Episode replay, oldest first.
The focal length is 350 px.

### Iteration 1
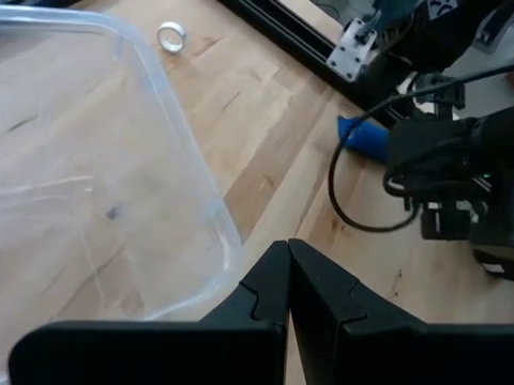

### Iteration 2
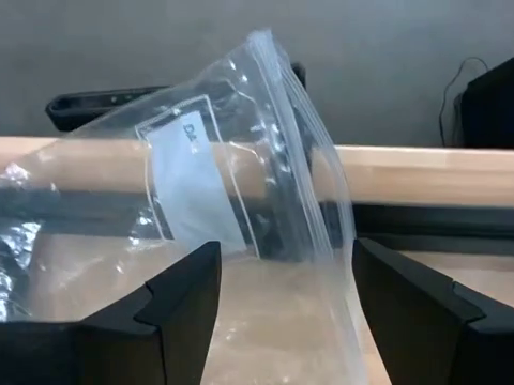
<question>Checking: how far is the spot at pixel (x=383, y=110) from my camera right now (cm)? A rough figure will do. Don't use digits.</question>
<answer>Eighty-six centimetres</answer>
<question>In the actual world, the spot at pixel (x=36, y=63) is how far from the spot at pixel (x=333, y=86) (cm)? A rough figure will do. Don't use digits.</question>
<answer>Eighty-five centimetres</answer>
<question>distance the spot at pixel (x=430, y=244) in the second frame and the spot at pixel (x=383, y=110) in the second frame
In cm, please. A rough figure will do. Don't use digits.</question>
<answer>Seventy-eight centimetres</answer>
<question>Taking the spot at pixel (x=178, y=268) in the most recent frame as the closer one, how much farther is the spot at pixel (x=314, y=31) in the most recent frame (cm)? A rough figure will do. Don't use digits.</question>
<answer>Seventy-nine centimetres</answer>
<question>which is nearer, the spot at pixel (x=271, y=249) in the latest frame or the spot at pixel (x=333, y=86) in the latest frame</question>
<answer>The spot at pixel (x=271, y=249) in the latest frame</answer>
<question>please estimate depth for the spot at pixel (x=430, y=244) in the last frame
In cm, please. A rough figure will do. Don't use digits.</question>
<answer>Sixteen centimetres</answer>
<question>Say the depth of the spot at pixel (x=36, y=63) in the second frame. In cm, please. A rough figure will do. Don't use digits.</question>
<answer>One hundred one centimetres</answer>
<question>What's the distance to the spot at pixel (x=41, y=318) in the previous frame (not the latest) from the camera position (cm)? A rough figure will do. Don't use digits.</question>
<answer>Twenty-five centimetres</answer>
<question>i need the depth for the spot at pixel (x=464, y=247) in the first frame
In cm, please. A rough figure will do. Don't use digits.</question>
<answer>Forty-nine centimetres</answer>
